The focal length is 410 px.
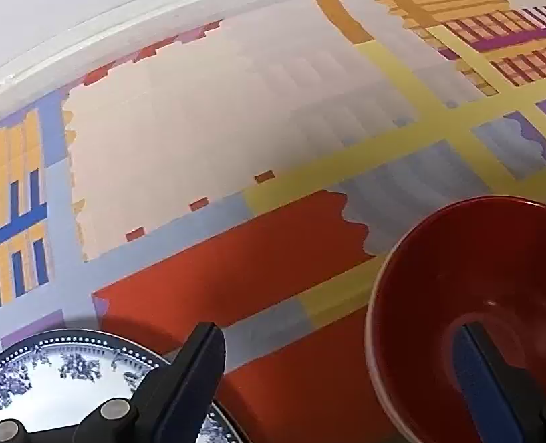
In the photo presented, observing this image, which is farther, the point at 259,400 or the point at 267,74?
the point at 267,74

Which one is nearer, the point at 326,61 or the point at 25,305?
the point at 25,305

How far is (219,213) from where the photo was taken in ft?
0.895

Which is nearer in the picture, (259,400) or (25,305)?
(259,400)

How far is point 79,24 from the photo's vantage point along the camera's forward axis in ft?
1.106

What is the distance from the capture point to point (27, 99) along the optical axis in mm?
351

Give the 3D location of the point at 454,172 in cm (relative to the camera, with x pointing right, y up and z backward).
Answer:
(12.9, 3.6, -27.1)

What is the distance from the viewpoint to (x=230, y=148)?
302mm

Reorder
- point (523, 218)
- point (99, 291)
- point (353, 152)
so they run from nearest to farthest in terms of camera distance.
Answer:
point (523, 218), point (99, 291), point (353, 152)

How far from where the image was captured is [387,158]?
0.928 feet

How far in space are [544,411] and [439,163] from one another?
237 mm

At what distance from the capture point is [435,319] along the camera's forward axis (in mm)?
176

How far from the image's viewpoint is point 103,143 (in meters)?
0.322

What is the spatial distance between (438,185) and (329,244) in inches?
3.51

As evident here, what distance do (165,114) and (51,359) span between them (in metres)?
0.211

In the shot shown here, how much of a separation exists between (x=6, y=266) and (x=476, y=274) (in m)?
0.322

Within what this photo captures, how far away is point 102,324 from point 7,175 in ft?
0.632

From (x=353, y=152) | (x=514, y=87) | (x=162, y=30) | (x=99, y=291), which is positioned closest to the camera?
(x=99, y=291)

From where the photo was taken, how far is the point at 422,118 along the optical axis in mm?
301

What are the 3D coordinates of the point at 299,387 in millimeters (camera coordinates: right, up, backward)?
(12, -89, -208)

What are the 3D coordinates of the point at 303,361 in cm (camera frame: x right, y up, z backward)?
(1.5, -7.7, -21.5)

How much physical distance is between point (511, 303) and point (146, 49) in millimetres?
376

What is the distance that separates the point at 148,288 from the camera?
249 mm
